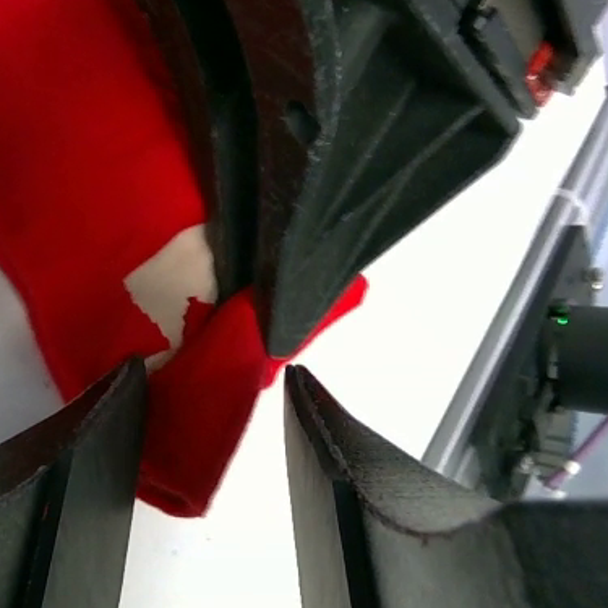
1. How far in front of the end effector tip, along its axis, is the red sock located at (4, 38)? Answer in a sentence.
The axial distance from the jaws to the red sock located at (4, 38) is 3.7 centimeters.
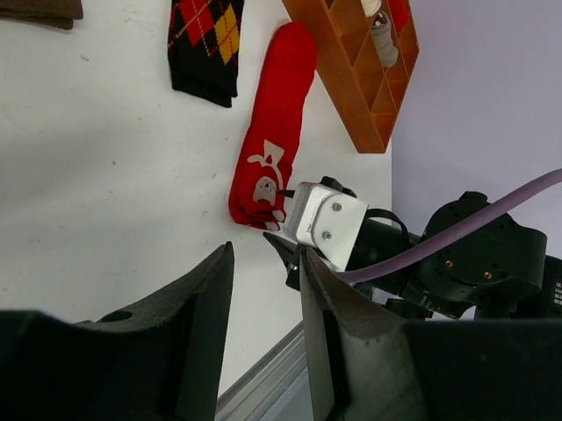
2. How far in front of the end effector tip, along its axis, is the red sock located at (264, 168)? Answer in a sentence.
The axial distance from the jaws to the red sock located at (264, 168) is 20.6 centimeters.
